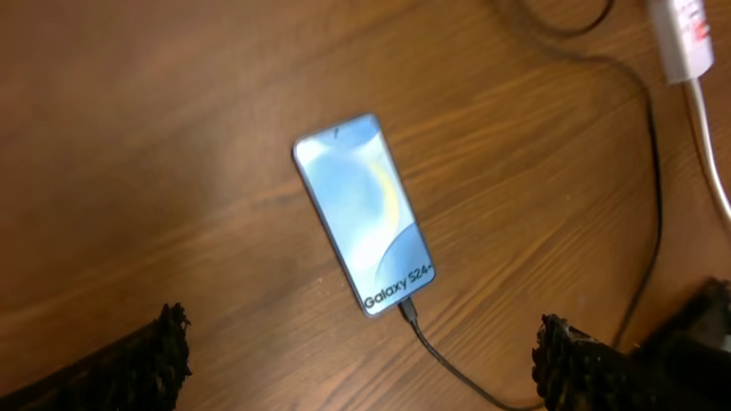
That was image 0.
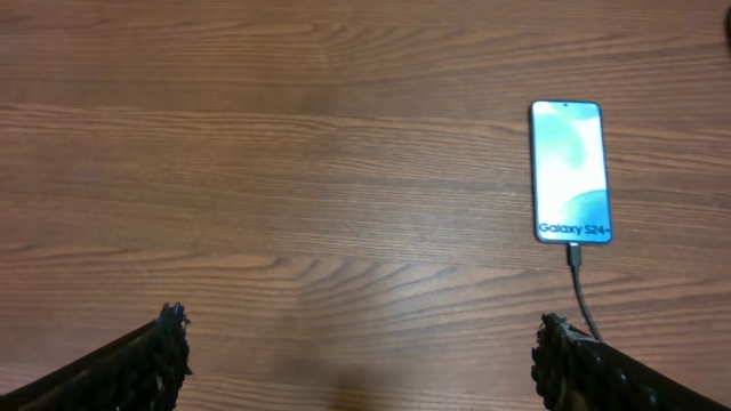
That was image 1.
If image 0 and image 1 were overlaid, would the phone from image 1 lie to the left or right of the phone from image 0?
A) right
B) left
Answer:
A
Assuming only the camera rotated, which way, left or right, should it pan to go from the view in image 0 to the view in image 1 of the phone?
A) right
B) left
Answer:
B
